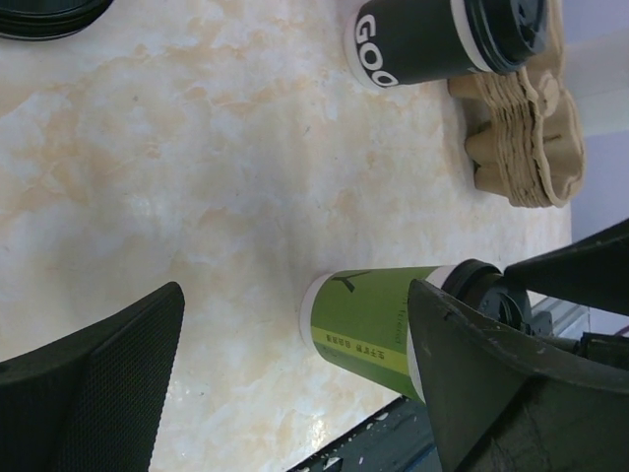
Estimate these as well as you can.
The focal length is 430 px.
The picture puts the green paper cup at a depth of 25.5 cm.
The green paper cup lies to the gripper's right.
